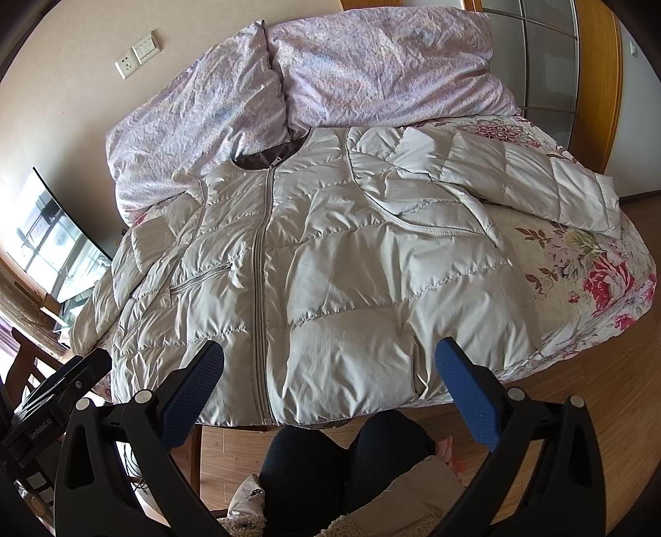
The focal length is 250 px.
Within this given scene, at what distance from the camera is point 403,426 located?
0.374m

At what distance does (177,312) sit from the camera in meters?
0.315

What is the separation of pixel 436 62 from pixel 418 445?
2.482 feet

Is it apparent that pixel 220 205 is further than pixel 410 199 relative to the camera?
Yes

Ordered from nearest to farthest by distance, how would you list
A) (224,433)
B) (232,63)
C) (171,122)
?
1. (232,63)
2. (171,122)
3. (224,433)

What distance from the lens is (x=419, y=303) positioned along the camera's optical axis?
240mm

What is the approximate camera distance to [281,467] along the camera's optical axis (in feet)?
1.108

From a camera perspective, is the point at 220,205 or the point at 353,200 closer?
the point at 353,200

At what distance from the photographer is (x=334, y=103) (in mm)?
474

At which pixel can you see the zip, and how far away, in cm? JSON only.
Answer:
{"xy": [260, 289], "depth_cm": 28.1}

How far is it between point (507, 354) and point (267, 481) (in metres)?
0.406

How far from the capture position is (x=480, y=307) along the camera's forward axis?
20.6cm

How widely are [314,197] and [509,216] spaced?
292 millimetres

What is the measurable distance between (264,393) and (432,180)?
1.092ft

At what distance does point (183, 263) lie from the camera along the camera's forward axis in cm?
35.2

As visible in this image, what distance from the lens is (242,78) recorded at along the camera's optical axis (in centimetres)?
42.9

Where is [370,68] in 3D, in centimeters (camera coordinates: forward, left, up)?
(41.2, -8.7, 42.3)

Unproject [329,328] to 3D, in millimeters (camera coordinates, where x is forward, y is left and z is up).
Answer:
(244, 1, -58)
